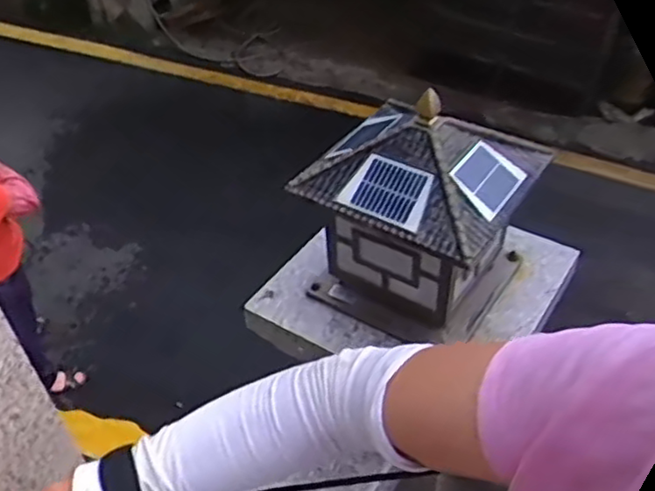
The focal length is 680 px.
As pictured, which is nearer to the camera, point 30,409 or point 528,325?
point 30,409

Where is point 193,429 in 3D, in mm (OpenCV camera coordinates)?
(-90, 123, 456)

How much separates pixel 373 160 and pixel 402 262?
12.7 centimetres

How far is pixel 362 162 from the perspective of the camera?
781 millimetres

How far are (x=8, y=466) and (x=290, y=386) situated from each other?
0.838ft

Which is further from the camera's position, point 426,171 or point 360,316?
point 360,316

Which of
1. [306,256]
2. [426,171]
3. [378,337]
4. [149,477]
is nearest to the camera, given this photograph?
[149,477]

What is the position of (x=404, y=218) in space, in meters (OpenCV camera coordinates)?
(0.083, -0.029, 0.737)

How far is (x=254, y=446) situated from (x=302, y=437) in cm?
3.2

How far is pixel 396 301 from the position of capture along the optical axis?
0.859 meters

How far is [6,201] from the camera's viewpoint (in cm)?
215.5

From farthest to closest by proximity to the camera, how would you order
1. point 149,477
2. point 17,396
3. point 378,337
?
point 378,337
point 17,396
point 149,477

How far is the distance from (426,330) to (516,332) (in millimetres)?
124

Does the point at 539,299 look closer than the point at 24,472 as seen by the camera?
No

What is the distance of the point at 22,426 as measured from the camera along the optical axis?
0.548 meters

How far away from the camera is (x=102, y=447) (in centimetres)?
242.9

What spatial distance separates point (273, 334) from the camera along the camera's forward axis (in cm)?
91.4

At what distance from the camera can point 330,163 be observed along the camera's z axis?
793 mm

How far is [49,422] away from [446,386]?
36.7 cm

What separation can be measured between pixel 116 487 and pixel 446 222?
424mm

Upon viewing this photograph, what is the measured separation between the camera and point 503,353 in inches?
13.98

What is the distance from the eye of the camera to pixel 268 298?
3.016 feet

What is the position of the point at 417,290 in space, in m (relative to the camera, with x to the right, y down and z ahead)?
(0.108, 0.054, 0.822)
